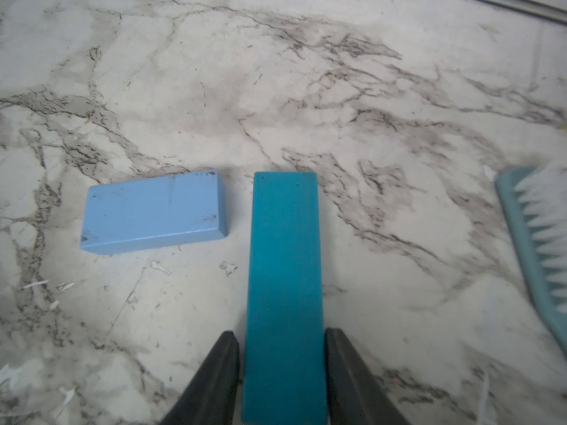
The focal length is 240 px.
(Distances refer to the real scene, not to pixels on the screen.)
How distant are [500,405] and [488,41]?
0.187m

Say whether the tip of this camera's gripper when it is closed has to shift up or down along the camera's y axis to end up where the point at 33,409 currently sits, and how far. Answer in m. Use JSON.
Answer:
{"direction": "down", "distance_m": 0.022}

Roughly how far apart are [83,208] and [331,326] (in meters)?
0.132

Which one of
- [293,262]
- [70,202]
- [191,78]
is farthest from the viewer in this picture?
[191,78]

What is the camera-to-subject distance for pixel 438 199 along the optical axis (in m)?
0.120

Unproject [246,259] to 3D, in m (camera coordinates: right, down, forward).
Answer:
(-0.017, 0.020, 0.109)

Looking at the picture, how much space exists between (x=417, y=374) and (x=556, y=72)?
18.3 centimetres

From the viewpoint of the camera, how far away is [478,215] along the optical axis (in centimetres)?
11.7

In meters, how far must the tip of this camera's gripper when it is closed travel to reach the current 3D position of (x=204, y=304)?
0.035

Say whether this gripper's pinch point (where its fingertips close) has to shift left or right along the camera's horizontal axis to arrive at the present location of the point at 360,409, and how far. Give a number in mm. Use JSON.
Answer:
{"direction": "right", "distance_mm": 23}

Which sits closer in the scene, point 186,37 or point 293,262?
point 293,262

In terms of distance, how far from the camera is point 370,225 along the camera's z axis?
11.6cm

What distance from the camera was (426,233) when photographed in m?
0.114

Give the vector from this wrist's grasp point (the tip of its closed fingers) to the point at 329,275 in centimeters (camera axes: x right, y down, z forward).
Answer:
(2.4, -2.4, 1.3)

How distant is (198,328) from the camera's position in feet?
0.328

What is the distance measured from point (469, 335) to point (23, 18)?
328mm

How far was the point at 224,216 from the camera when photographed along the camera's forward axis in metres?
0.111

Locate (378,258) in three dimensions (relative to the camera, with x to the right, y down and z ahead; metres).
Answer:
(0.043, 0.019, 0.111)

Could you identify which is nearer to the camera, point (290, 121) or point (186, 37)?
point (290, 121)

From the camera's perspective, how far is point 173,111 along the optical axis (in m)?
0.138

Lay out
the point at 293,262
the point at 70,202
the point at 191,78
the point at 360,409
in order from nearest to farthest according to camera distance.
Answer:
the point at 360,409, the point at 293,262, the point at 70,202, the point at 191,78

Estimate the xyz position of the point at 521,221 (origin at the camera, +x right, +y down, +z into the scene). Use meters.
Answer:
(0.109, 0.004, 0.113)

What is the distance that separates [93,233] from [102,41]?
0.139 metres

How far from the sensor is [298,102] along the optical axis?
14.0 cm

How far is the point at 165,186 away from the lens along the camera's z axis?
105mm

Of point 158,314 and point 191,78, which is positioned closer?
point 158,314

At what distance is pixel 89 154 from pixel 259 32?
12.9 cm
